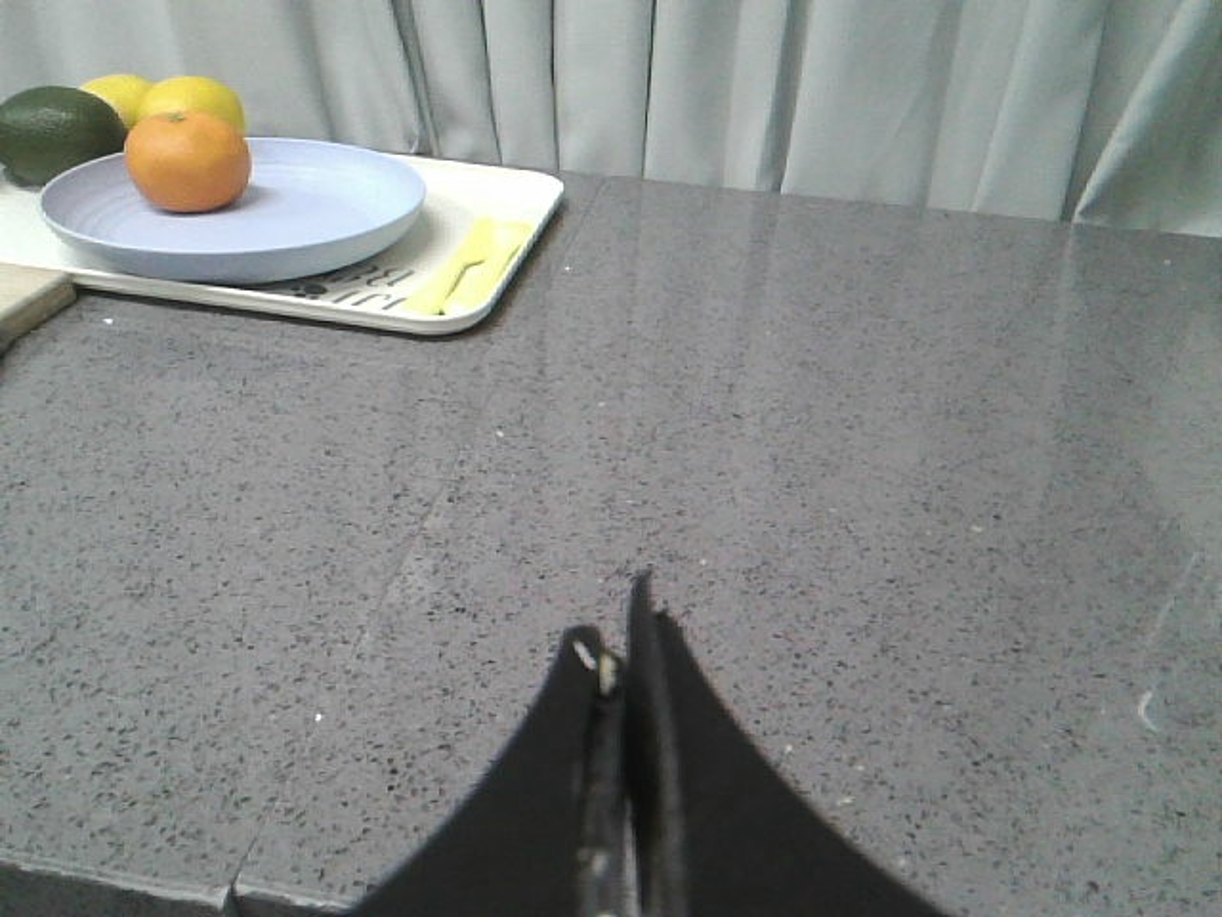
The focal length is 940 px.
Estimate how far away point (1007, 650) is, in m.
0.339
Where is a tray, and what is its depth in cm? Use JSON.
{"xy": [478, 228], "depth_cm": 64.2}
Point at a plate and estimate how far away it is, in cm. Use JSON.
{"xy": [325, 205], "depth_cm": 67.3}
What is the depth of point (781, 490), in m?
0.415
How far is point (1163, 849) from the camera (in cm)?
27.5
